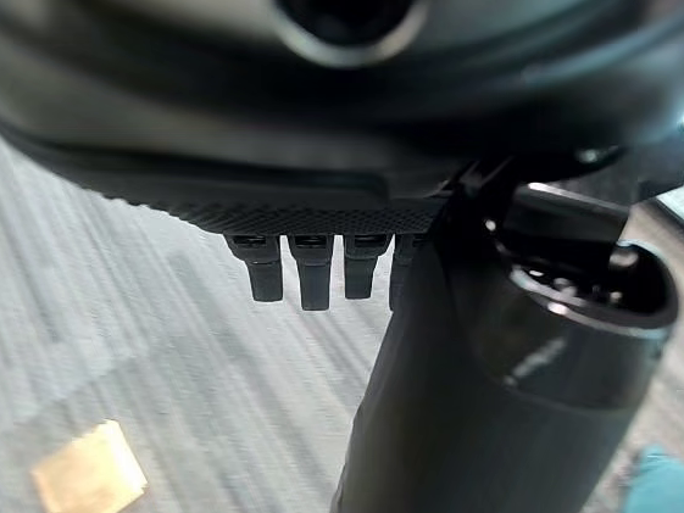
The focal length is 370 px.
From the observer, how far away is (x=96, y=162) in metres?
0.062

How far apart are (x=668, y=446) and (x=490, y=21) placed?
769 mm

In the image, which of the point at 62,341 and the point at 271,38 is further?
the point at 62,341

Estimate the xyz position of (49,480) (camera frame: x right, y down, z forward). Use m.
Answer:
(-0.370, 0.284, 0.456)

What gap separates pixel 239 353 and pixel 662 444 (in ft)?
2.170

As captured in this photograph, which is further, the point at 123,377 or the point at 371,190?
the point at 123,377

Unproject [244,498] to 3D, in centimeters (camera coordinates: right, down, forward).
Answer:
(-12.7, 31.7, 47.1)

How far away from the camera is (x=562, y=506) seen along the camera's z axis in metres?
0.060

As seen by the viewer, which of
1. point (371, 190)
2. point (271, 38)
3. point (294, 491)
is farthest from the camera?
point (294, 491)

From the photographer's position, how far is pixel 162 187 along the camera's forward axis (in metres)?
0.066

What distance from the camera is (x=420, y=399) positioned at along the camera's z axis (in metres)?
0.065

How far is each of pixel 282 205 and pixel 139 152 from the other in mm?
25

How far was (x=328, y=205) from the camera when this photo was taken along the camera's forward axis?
7.3 centimetres

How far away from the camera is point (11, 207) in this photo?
61.2cm

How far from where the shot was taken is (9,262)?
22.63 inches

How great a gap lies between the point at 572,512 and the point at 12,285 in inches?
28.85

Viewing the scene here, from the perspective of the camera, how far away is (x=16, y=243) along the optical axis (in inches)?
23.18

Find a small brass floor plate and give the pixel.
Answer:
(89, 495)
